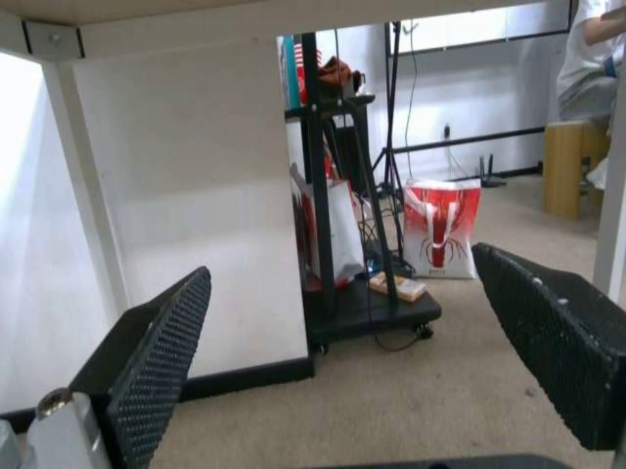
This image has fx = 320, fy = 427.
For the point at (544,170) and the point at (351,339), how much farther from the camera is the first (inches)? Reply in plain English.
The camera's distance to the point at (544,170) is greater than its distance to the point at (351,339) by 35.2 inches.
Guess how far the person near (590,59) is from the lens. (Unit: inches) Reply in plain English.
In this image, the depth of the person near (590,59) is roughly 67.4 inches.
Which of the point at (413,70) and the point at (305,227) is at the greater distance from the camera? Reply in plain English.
Of the point at (413,70) and the point at (305,227), the one farther from the camera is the point at (413,70).
